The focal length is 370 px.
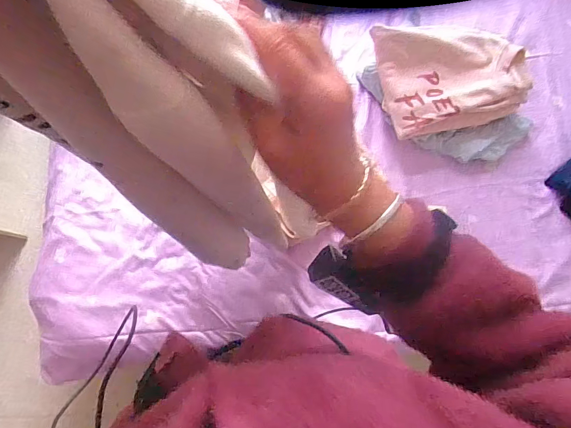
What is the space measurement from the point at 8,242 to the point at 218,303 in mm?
1093

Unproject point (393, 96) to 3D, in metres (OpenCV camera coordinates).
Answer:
(0.235, -0.257, 0.814)

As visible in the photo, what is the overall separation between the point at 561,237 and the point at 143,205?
2.855 feet

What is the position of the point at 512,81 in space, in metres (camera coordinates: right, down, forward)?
(0.492, -0.286, 0.808)

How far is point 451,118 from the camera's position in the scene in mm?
803

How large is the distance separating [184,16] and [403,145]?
2.558 ft

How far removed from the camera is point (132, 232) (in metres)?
0.811

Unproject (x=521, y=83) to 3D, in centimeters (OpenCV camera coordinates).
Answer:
(51.1, -28.3, 80.9)

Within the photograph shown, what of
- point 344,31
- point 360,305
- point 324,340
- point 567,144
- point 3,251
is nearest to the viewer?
point 360,305

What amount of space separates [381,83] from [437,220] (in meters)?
0.636

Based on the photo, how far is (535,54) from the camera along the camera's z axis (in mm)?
940

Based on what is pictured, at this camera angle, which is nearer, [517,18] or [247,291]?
[247,291]

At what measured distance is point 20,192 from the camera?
4.672 feet

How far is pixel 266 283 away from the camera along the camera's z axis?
78.0 centimetres

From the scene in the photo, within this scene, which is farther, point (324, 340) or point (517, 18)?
point (517, 18)

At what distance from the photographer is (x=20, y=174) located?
143.2cm

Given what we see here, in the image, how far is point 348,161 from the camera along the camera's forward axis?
0.807 feet

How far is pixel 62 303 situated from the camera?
78.8cm

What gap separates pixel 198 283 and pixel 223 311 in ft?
0.255

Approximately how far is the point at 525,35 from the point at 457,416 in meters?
1.066

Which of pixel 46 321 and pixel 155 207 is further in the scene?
pixel 46 321

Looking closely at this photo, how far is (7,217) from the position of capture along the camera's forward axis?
4.621 feet

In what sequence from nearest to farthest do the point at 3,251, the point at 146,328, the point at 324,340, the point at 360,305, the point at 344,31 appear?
the point at 360,305 → the point at 324,340 → the point at 146,328 → the point at 344,31 → the point at 3,251
